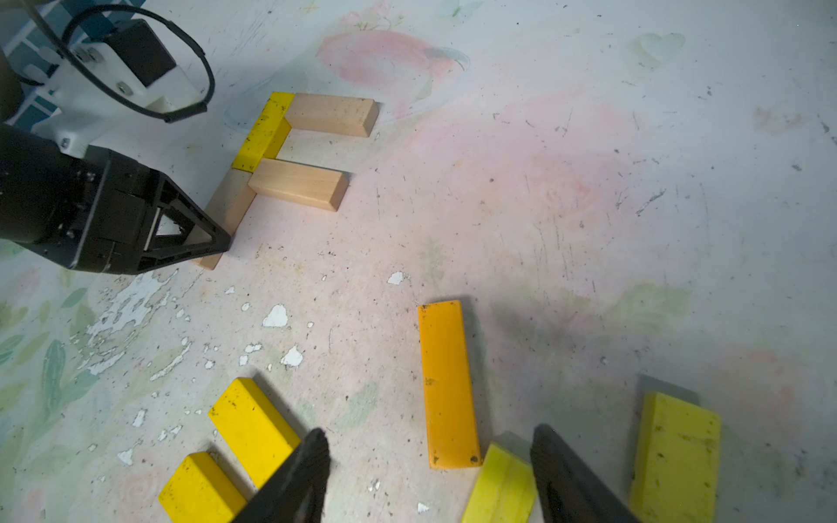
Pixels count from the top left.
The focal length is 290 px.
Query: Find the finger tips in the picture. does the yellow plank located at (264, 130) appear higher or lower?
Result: higher
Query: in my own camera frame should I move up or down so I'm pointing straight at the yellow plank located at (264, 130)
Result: up
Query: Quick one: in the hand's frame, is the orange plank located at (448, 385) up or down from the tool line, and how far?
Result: down: 51 mm
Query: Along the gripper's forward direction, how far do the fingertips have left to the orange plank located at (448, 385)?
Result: 69 mm
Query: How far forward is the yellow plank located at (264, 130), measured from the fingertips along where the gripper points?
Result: 254 mm
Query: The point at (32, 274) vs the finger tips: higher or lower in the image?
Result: higher
